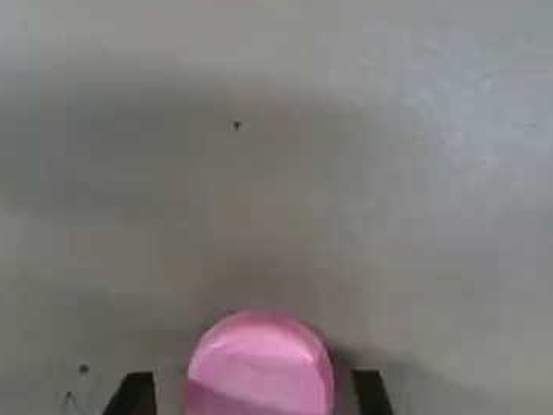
- What is the distance between the surface at (147, 329) and the surface at (147, 109), measured point to point? No need to be exact. Say it as you would aloud.
- two inches
- depth of the surface at (288, 205)
No need to be exact. Say it as you would aloud.
- six inches
- i need the depth for the surface at (147, 109)
No need to be exact. Say it as you would aloud.
- six inches
- Where along the depth axis is the surface at (147, 329), counting from the camera? No need to be exact. Say it as you would aloud.
- six inches
- Estimate the distance between the camera and the surface at (442, 161). No need to be exact. Say it as you would aloud.
- six inches
- What depth would a depth sensor at the camera report for the surface at (507, 256)? No need to be exact. Say it as you would aloud.
- six inches
- What is the true 3D distance from the surface at (507, 256) to the surface at (217, 346)? No need to be exact. Say it as you would aloud.
- three inches
